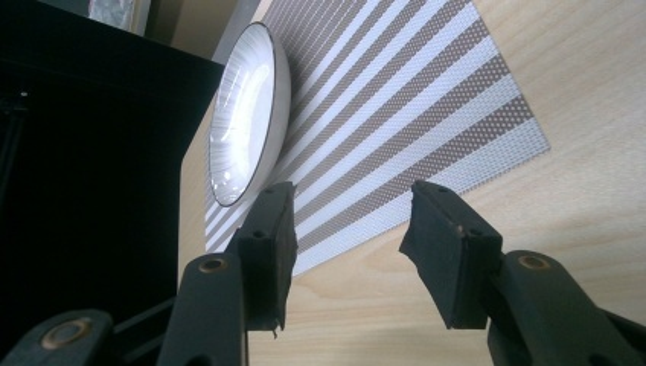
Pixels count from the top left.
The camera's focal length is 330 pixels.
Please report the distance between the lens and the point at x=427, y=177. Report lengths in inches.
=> Approx. 6.7 inches.
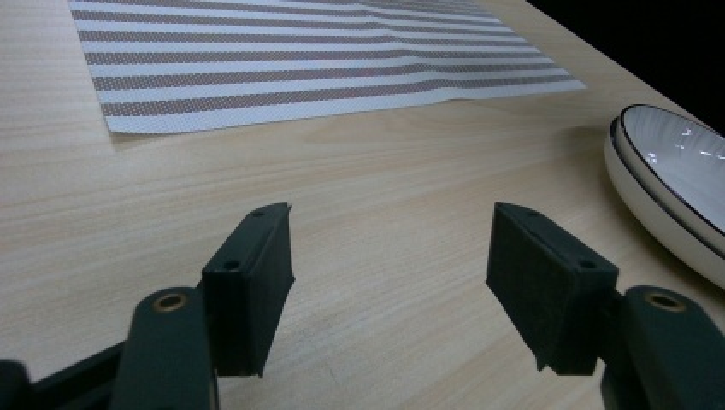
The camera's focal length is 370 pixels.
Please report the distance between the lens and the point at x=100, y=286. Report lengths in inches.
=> Approx. 4.9 inches.
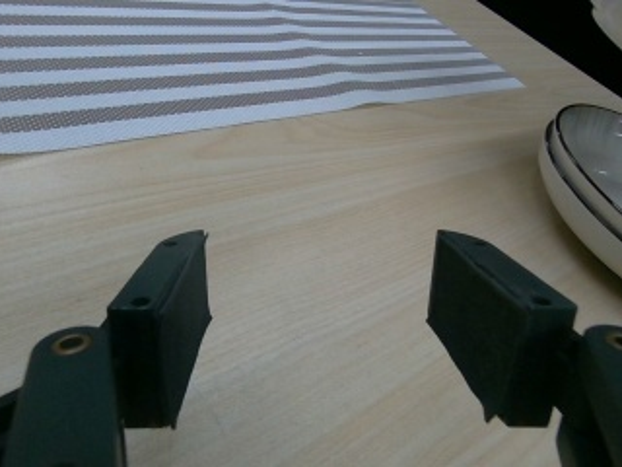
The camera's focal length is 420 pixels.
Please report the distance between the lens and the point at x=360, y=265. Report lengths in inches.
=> Approx. 7.6 inches.
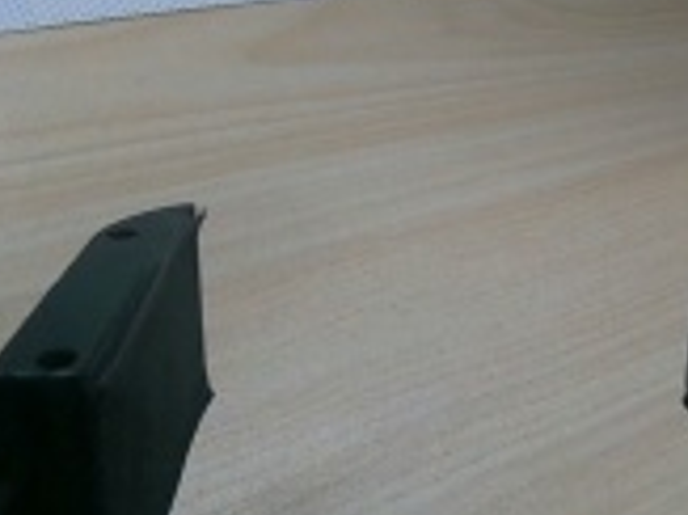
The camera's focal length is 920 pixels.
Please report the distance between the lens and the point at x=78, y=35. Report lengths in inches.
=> Approx. 7.6 inches.
